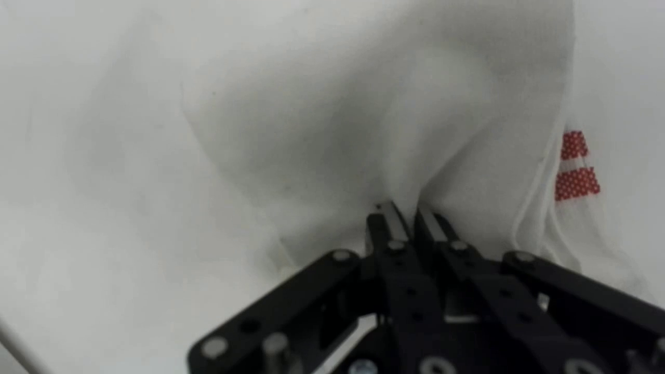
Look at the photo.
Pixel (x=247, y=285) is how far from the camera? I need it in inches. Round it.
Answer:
8 inches
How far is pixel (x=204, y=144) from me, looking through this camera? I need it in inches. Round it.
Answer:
7 inches
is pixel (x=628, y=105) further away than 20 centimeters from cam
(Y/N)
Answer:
N
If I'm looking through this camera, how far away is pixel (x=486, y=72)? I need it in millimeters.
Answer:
143 millimeters
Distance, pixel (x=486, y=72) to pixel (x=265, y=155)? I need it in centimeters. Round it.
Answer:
10 centimeters
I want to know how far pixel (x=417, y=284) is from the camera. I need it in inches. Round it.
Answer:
4 inches
